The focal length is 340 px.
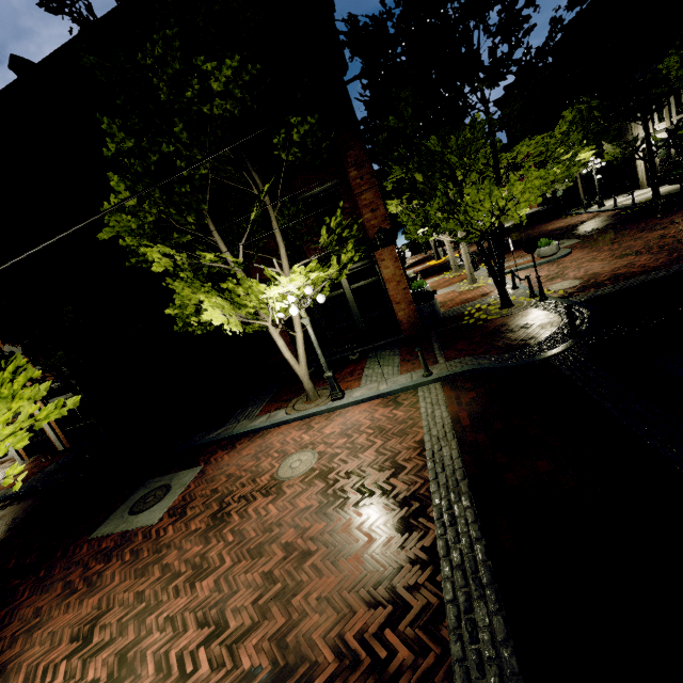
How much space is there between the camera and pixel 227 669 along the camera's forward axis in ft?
13.4

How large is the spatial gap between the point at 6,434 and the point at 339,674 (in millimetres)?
3905

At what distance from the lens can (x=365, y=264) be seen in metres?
13.2

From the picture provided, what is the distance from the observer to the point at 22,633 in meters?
6.00

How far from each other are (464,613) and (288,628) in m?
2.19

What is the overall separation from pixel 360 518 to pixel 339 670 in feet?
6.77

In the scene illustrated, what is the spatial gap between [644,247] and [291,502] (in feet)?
52.5

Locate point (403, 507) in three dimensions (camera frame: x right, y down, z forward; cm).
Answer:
(99, 264, 544)

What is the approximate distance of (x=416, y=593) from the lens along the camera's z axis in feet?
13.4

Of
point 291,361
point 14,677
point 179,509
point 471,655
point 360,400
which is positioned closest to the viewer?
point 471,655

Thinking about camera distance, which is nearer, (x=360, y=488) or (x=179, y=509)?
(x=360, y=488)

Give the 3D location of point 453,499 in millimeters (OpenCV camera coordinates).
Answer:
(1698, 2413, 5199)

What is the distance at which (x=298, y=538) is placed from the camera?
567cm

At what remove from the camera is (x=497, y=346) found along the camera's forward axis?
31.8ft

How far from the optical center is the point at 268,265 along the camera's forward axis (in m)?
13.9

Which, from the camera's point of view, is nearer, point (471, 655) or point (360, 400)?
point (471, 655)

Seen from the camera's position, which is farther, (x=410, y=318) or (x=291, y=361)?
(x=410, y=318)

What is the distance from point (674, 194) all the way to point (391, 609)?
89.2ft

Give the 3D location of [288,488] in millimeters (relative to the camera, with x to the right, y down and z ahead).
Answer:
(-1099, 3053, 7105)

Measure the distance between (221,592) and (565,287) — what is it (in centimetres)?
1351

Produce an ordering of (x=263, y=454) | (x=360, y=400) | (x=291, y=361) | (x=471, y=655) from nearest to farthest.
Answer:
(x=471, y=655), (x=263, y=454), (x=360, y=400), (x=291, y=361)

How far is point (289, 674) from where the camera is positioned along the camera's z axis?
3.78m

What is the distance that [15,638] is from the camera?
5945mm
